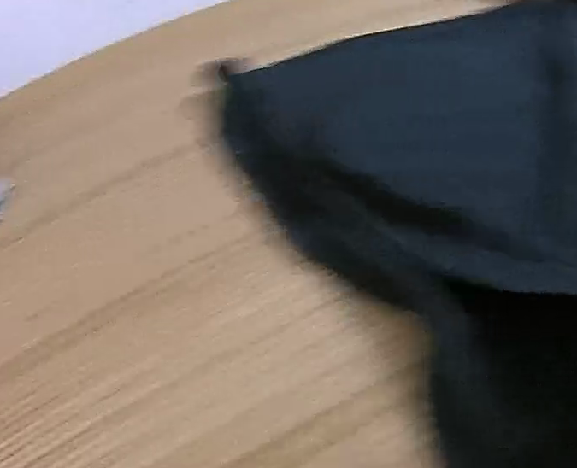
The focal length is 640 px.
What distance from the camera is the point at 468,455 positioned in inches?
8.41

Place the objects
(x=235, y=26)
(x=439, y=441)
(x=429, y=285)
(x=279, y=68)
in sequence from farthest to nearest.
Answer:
(x=235, y=26), (x=279, y=68), (x=429, y=285), (x=439, y=441)

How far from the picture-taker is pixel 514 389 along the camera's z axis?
231mm

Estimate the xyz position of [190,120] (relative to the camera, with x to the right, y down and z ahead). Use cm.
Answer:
(-8.1, -9.2, 51.2)

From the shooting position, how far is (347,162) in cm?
38.5

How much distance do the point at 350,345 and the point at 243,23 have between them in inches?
20.27

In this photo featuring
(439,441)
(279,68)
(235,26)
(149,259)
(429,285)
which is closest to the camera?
(439,441)

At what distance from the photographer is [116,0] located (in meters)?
0.726

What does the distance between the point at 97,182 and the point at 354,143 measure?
0.644ft

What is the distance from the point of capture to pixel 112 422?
275 millimetres

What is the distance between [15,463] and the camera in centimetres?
27.2

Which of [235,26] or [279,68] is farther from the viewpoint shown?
[235,26]

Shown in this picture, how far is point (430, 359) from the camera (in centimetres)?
25.5

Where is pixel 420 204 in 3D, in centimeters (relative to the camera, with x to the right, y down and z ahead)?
(6.9, -1.6, 33.6)

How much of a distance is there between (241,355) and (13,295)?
18.5 centimetres

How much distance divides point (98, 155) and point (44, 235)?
0.328ft

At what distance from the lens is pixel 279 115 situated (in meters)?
0.466

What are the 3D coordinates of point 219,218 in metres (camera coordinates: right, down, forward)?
(-0.041, -0.010, 0.385)

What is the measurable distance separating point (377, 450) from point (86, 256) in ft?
0.788

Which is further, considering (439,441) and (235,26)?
(235,26)

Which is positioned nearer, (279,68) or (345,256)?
(345,256)

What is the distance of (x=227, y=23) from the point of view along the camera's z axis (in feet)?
2.326

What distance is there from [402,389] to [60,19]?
2.136 feet
